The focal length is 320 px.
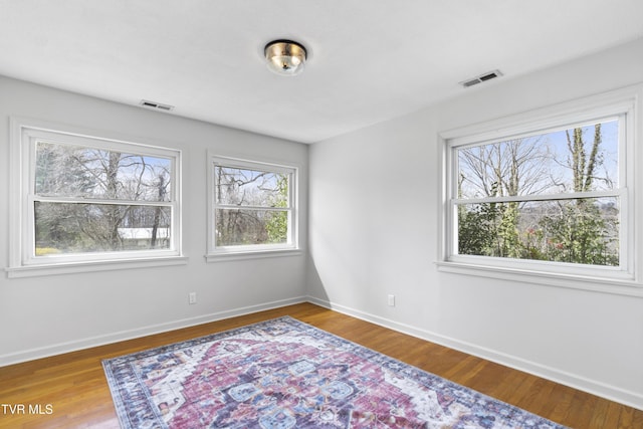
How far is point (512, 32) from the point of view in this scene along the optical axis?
6.74ft

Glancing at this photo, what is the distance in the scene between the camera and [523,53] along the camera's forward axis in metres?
2.31

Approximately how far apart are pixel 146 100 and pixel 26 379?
8.46 ft

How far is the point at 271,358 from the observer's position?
2.86 meters

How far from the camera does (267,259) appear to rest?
4445 mm

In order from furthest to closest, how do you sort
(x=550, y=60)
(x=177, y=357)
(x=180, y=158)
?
(x=180, y=158)
(x=177, y=357)
(x=550, y=60)

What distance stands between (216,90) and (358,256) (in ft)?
8.28

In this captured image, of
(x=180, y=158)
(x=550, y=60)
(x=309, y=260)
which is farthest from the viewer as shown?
(x=309, y=260)

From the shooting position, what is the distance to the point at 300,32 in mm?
2057

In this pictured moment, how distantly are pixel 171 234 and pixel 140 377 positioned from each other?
165 cm

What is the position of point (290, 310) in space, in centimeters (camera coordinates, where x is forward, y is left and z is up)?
(434, 42, -131)

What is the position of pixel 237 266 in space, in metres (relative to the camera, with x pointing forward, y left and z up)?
(4.14, 1.09, -0.68)

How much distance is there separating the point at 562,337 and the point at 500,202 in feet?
3.89

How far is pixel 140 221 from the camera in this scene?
352cm

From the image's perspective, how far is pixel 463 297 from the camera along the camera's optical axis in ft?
10.0

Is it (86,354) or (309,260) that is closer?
(86,354)

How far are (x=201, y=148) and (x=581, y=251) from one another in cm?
389

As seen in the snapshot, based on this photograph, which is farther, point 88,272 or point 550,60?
point 88,272

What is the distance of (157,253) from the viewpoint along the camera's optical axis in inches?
142

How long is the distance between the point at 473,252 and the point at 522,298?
612 millimetres

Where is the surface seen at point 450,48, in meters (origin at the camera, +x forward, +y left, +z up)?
(2.24, -0.91, 1.17)

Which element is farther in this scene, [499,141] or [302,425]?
[499,141]

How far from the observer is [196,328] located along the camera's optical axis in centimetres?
365
